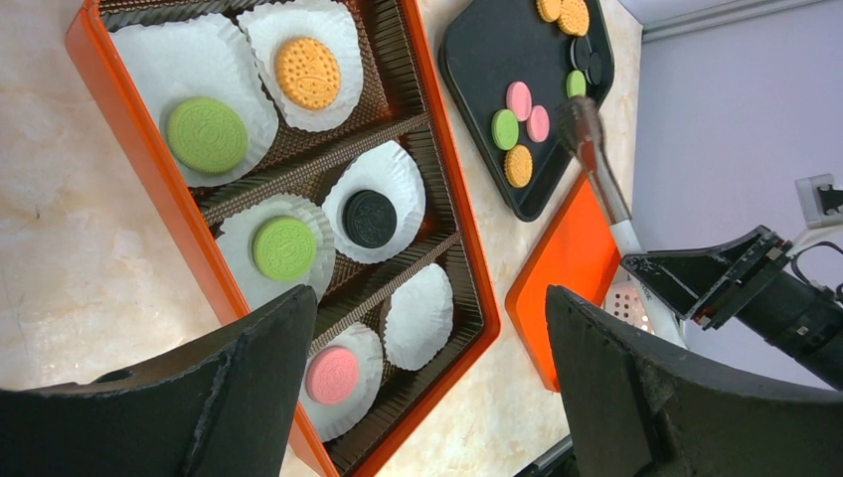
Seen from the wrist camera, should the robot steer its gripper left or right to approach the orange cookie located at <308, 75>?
left

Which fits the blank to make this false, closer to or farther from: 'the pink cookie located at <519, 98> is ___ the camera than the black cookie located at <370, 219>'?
closer to

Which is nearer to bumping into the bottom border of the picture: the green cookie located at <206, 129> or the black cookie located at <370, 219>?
the black cookie

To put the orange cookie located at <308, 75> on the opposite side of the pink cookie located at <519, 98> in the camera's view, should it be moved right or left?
right

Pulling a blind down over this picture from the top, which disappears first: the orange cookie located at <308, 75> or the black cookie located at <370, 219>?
the orange cookie

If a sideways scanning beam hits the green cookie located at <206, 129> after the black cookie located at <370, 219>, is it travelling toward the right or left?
left

